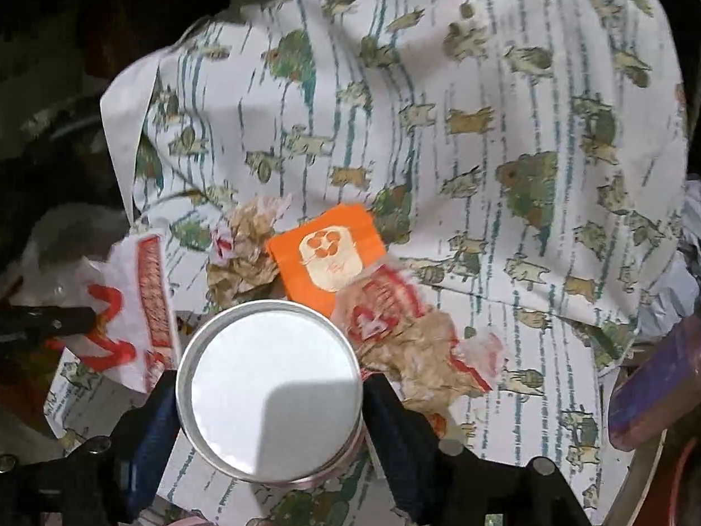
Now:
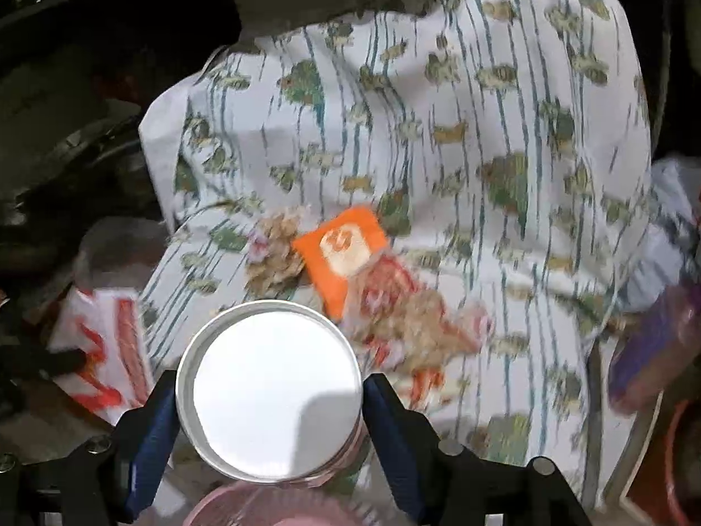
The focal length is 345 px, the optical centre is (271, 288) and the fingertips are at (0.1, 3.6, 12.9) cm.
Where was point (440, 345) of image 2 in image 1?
[448, 385]
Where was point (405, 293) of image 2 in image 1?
[409, 315]
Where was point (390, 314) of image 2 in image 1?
[385, 342]
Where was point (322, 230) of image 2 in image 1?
[303, 230]
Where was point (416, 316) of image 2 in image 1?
[421, 346]
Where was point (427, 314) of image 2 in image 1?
[434, 345]
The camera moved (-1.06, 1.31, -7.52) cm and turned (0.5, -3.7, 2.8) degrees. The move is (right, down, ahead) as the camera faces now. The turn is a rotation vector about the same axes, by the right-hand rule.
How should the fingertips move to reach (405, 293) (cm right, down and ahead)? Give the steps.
Same point in image 1: (409, 315)
Lens distortion: small
Without the rotation = (409, 315) rotated by (-0.5, 3.7, -2.8) degrees = (437, 311)
Disparity in x = 437 − 405 = 32 px
Pixels from centre = 437 − 271 = 166 px
Depth = (focal length × move right − pixels from centre × move ahead) ÷ disparity = (345 × (-1.06) − 166 × (-7.52)) ÷ 32 = (-365.7 − (-1248.32)) ÷ 32 = 882.62 ÷ 32 = 27.6 cm
Right of the camera ≈ 11.4 cm
Down from the camera ≈ 0.4 cm
Offset = (right, down, depth) − fingertips = (11.4, 0.4, 27.6) − (0.1, 3.6, 12.9) = (11.3, -3.2, 14.7) cm
Would the fingertips close on that exact spot? no
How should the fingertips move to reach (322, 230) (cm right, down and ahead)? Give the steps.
Same point in image 1: (303, 230)
Lens distortion: small
Without the rotation = (303, 230) rotated by (-0.5, 3.7, -2.8) degrees = (323, 231)
Disparity in x = 323 − 322 = 1 px, too small to triangulate
Depth ≈ 36.3 cm
Right of the camera ≈ 5.5 cm
Down from the camera ≈ -6.2 cm
Offset = (right, down, depth) − fingertips = (5.5, -6.2, 36.3) − (0.1, 3.6, 12.9) = (5.4, -9.8, 23.4) cm
Would the fingertips close on that exact spot? no
